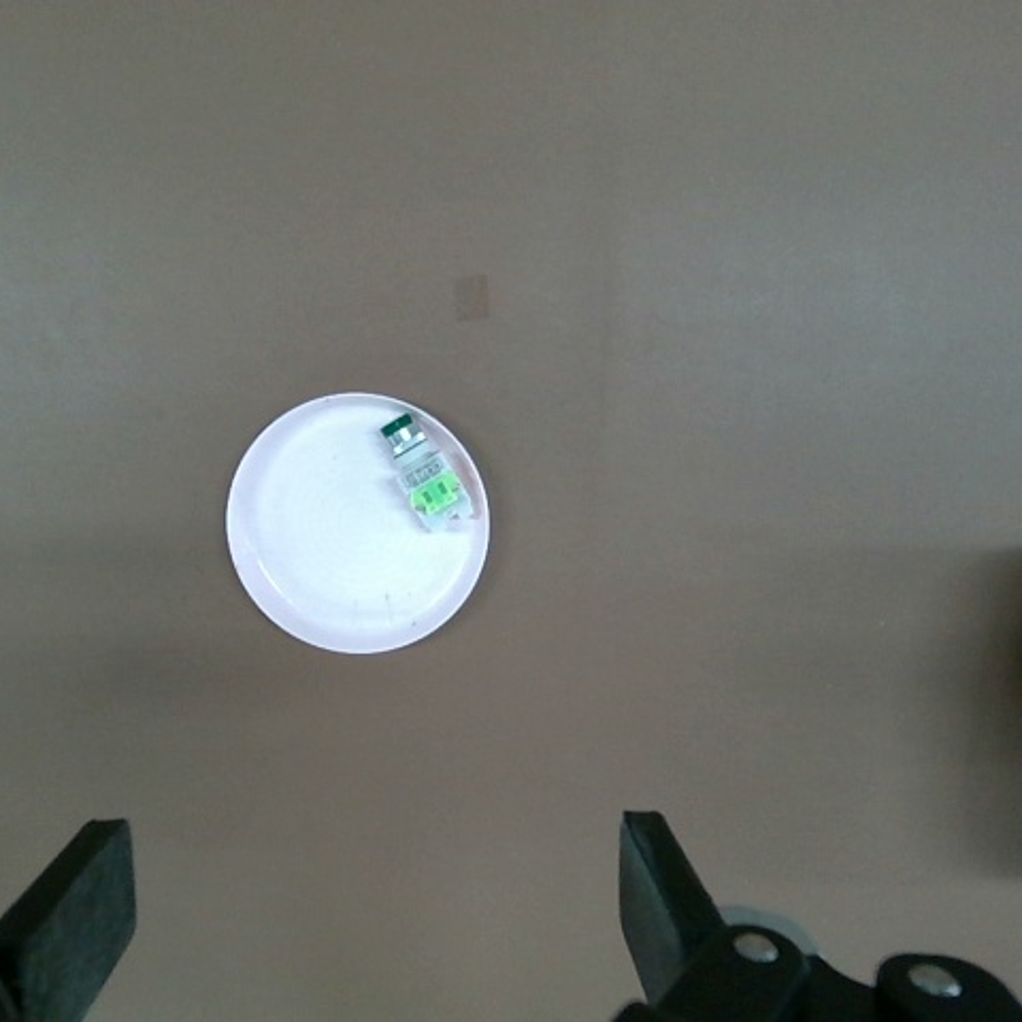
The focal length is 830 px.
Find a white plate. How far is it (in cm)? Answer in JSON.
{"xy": [335, 554], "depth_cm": 59.8}
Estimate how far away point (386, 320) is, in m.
0.57
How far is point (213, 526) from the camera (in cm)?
59.7
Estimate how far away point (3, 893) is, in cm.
64.0
